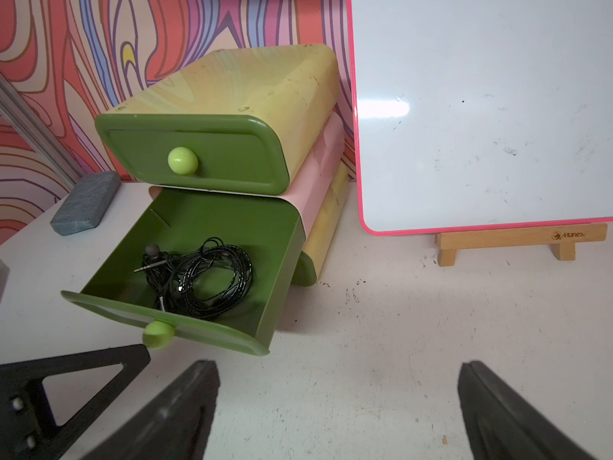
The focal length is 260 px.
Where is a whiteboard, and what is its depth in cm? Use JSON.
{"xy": [509, 98], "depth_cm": 29.7}
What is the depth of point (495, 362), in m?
0.276
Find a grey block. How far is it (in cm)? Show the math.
Location: (77, 216)
Edges: (65, 235), (109, 171)
Size in the image = sqrt((109 - 65)**2 + (235 - 171)**2) = 78 px
True size ~ 16.0 cm
Depth = focal length * true size / size in the image = 260 * 16.0 / 78 = 53.3 cm
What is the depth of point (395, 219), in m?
0.339
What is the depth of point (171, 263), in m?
0.284
